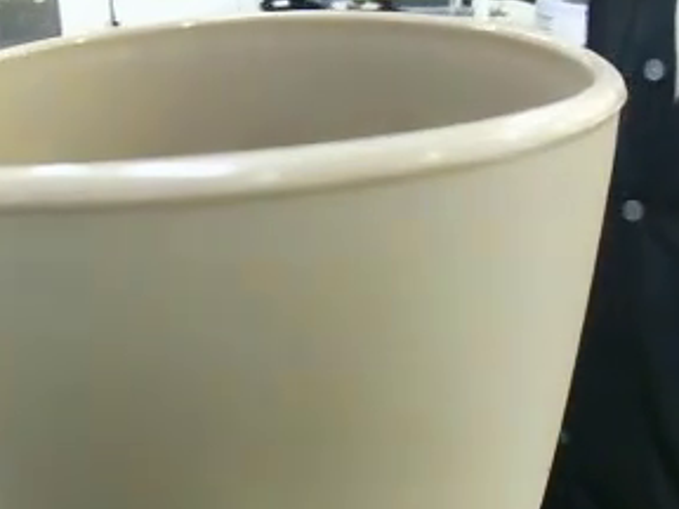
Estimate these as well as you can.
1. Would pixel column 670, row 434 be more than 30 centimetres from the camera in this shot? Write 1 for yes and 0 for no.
1
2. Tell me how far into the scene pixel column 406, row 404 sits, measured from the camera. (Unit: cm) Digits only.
6.3
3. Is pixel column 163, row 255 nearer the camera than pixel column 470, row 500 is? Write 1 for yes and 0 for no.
1
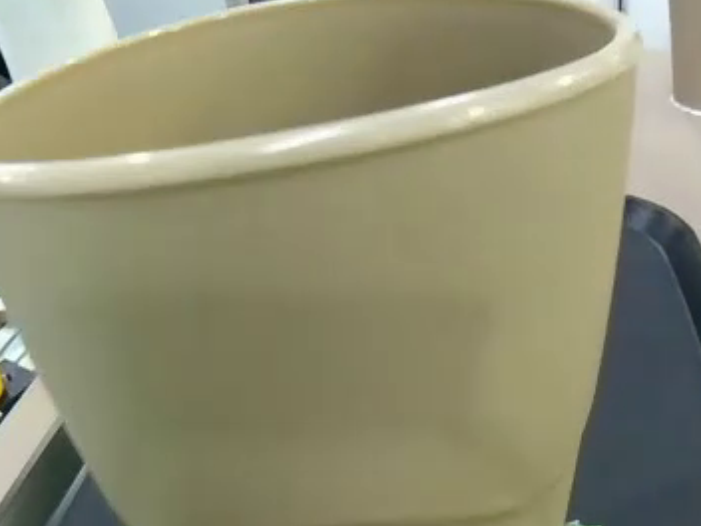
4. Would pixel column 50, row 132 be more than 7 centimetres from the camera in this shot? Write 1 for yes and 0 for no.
1
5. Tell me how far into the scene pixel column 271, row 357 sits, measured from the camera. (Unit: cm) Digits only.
6.0
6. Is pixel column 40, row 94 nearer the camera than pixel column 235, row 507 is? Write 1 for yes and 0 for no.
0
